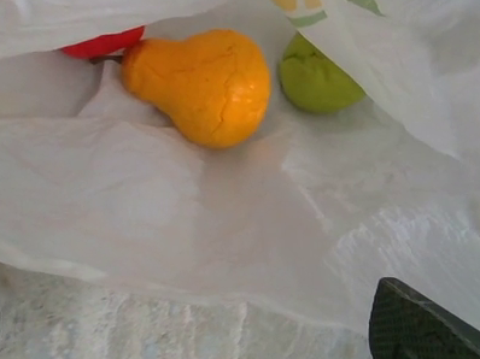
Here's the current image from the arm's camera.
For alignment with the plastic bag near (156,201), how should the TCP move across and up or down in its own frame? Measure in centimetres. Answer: left 1.4cm, down 7.9cm
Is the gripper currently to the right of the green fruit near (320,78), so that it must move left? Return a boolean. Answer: false
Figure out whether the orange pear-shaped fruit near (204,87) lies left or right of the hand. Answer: right
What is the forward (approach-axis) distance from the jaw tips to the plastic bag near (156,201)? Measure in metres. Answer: about 0.152m
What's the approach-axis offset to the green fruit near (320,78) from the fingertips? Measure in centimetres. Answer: about 23.9cm
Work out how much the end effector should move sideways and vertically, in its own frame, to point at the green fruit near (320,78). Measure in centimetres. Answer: right 9.5cm, down 3.7cm
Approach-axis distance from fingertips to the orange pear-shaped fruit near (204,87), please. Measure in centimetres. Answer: about 18.1cm
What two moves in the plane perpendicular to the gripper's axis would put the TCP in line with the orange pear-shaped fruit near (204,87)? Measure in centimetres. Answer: right 1.3cm, down 2.2cm
